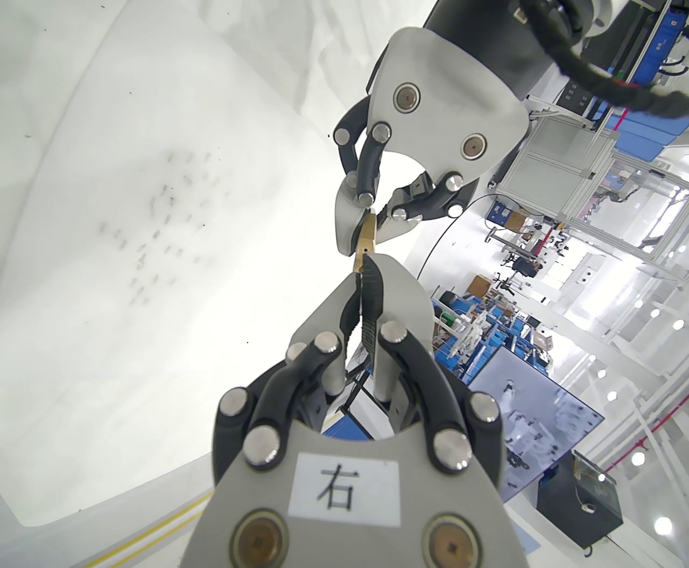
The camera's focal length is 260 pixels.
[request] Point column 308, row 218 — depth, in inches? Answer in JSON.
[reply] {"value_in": 11.9}
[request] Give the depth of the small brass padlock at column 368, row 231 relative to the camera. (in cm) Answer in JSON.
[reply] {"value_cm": 14.0}
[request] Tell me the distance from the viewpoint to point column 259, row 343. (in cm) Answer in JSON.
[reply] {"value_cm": 37.6}
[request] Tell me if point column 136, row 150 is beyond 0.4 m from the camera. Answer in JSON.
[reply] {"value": false}
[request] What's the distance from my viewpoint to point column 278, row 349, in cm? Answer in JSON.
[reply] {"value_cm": 42.0}
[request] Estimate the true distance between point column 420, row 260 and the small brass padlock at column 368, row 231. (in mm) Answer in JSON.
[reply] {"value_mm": 2776}
